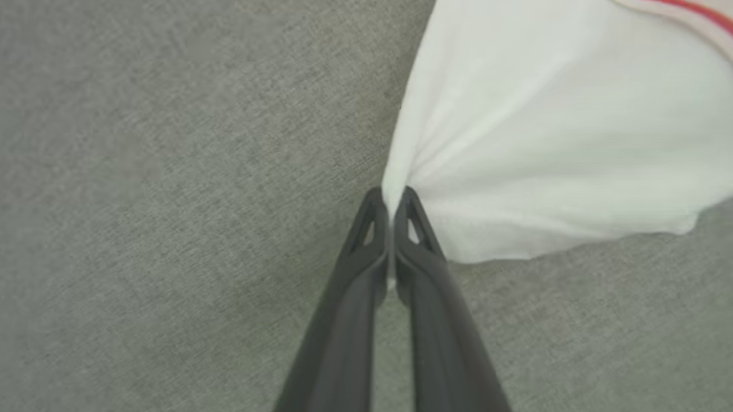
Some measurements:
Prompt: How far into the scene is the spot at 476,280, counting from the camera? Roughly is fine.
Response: Approx. 0.13 meters

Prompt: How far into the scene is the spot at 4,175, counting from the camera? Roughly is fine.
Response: Approx. 0.15 meters

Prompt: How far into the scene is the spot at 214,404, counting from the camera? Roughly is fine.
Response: Approx. 0.15 meters

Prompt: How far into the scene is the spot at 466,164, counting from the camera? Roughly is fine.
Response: Approx. 0.12 meters

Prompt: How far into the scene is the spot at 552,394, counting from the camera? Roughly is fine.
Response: Approx. 0.14 meters

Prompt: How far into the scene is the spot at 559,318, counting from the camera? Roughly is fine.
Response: Approx. 0.14 meters

